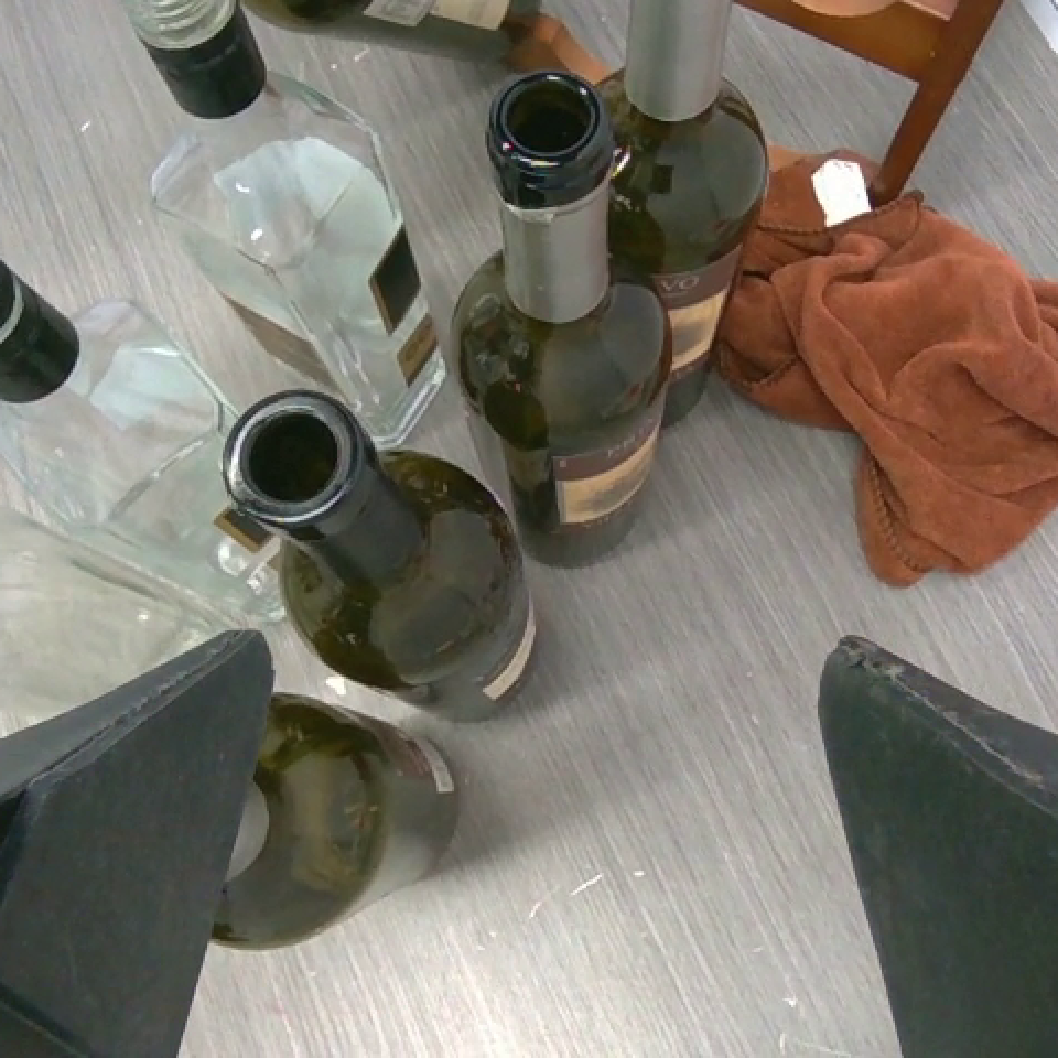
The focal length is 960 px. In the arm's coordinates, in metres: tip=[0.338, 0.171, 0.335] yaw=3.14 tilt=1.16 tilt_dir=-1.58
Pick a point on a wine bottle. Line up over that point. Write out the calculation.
Wine bottle: pixel (693, 148)
Where the gripper would land: (536, 764)
Gap right in the picture ≈ 0.050 m
Gap up in the picture ≈ 0.180 m
Picture right, in the arm's axes = (cos(yaw), sin(yaw)) = (cos(3.14), sin(3.14)) = (-1.000, 0.002)
Picture up, in the arm's axes = (-sin(yaw), cos(yaw)) = (-0.002, -1.000)
Move = gap right × picture right + gap up × picture up = 0.050 × (-1.000, 0.002) + 0.180 × (-0.002, -1.000) = (-0.050, -0.180) m
Target = tip + move = (0.338, 0.171) + (-0.050, -0.180) = (0.288, -0.009) m
Length of the move = √((-0.050)² + (-0.180)²) = 0.187 m
Lined up already (within 0.02 m)? 0.187 ≥ 0.02, so no
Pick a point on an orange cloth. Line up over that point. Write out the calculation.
Orange cloth: pixel (893, 340)
Where the gripper would land: (536, 764)
Gap right in the picture ≈ 0.171 m
Gap up in the picture ≈ 0.193 m
Picture right, in the arm's axes = (cos(yaw), sin(yaw)) = (cos(3.14), sin(3.14)) = (-1.000, 0.002)
Picture up, in the arm's axes = (-sin(yaw), cos(yaw)) = (-0.002, -1.000)
Move = gap right × picture right + gap up × picture up = 0.171 × (-1.000, 0.002) + 0.193 × (-0.002, -1.000) = (-0.171, -0.193) m
Target = tip + move = (0.338, 0.171) + (-0.171, -0.193) = (0.167, -0.022) m
Length of the move = √((-0.171)² + (-0.193)²) = 0.258 m
Lined up already (within 0.02 m)? 0.258 ≥ 0.02, so no
